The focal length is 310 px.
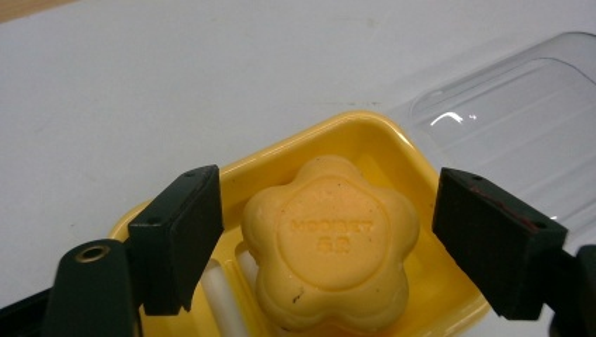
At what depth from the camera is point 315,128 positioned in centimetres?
13.0

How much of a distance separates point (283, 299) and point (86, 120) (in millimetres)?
164

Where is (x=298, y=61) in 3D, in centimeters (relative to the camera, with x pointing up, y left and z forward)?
(7.0, 0.0, 19.8)

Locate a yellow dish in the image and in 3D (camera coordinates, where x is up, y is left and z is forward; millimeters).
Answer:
(352, 129), at (17, -24, 136)

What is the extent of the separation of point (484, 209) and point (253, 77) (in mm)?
154

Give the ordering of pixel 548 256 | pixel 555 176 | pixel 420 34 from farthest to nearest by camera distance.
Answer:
pixel 420 34 > pixel 555 176 > pixel 548 256

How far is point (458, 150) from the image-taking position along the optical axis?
16.6 centimetres

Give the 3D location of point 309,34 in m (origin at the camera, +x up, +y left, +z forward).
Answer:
(0.092, -0.008, 0.208)

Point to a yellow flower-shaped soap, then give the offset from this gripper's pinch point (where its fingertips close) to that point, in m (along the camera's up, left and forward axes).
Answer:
[331,243], offset (-0.017, -0.001, -0.014)

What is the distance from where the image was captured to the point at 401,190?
13.5 cm

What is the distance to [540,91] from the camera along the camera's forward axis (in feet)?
0.601

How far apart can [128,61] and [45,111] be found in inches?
2.26

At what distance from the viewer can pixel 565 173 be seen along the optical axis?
0.159m

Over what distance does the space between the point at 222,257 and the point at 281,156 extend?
52mm

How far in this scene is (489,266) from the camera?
0.240 feet

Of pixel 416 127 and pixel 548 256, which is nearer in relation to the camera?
pixel 548 256

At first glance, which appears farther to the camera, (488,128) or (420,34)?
(420,34)

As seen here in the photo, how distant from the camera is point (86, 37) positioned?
21.1 centimetres

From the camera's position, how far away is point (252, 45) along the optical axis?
20.4 centimetres
